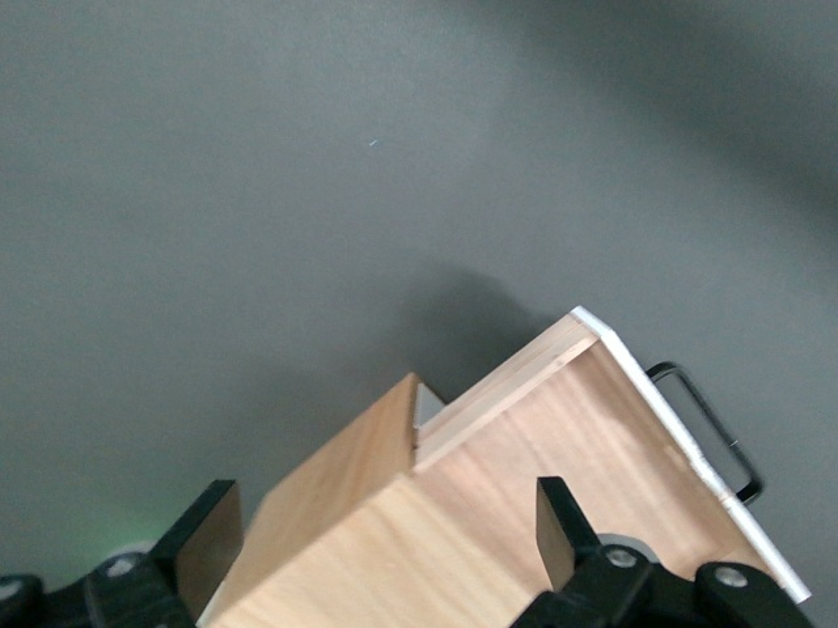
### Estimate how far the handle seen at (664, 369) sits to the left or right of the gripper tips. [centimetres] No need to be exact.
Right: 21 cm.

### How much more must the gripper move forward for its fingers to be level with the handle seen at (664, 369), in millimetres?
265 mm.

